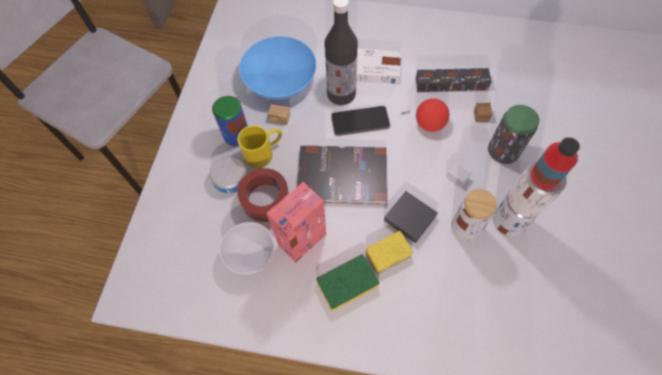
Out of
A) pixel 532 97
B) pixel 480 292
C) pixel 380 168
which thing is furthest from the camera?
pixel 532 97

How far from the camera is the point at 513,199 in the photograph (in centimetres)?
94.1

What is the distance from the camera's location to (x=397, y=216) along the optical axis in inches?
41.42

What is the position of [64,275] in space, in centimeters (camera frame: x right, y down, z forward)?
(-107.8, 35.7, 195.7)

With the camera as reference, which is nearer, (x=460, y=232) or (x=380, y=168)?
(x=460, y=232)

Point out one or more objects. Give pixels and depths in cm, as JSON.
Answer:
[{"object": "bottle", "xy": [555, 163], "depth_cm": 79.0}, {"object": "box", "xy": [378, 66], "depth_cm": 123.1}, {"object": "can", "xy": [532, 195], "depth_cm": 87.4}, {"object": "bowl", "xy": [278, 67], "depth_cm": 126.9}]

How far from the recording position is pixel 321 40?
131.3cm

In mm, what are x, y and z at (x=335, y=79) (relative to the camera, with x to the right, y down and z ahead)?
(11, -255, 1126)

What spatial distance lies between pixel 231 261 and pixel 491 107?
0.71m

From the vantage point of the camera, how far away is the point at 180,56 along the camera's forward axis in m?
2.46

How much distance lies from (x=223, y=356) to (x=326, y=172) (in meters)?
1.04

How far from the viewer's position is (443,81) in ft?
3.92

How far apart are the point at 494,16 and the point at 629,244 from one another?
27.52 inches

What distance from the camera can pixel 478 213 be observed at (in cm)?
93.0

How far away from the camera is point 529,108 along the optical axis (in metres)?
1.03

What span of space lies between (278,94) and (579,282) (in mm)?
817

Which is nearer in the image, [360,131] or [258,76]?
[360,131]

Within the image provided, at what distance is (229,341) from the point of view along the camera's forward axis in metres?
0.97
